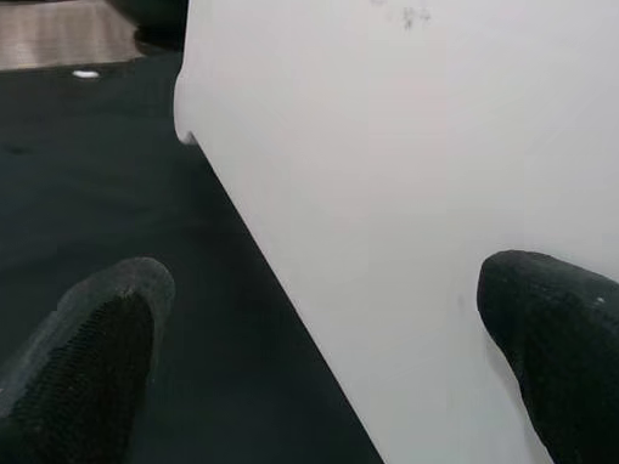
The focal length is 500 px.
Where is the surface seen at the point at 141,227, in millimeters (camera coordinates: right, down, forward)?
(-109, -3, 324)

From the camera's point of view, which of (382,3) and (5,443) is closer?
(5,443)

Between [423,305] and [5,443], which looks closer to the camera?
[5,443]

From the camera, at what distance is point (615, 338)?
70mm

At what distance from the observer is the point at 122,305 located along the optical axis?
7.9 centimetres

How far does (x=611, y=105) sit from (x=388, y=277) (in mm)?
76

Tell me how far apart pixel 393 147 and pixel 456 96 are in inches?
1.03

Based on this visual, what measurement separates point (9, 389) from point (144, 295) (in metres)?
0.026

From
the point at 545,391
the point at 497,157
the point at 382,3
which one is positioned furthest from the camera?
the point at 382,3

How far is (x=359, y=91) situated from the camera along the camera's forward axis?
0.157m

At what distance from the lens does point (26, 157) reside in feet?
1.272

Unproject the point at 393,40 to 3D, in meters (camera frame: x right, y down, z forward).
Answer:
(0.025, -0.056, 0.146)

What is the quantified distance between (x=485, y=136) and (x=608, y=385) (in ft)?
0.206

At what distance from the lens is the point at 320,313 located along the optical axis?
0.647 feet

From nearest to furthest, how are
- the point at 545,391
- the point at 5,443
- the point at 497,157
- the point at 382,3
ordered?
the point at 5,443 → the point at 545,391 → the point at 497,157 → the point at 382,3

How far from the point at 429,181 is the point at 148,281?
7.7cm

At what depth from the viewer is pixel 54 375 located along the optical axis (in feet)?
0.212

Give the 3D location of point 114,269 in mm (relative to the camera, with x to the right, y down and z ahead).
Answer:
(-35, 7, 90)

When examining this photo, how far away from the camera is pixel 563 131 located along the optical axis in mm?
100

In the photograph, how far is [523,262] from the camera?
0.091 meters

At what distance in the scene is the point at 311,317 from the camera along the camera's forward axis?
20.6 centimetres

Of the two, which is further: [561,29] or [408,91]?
[408,91]
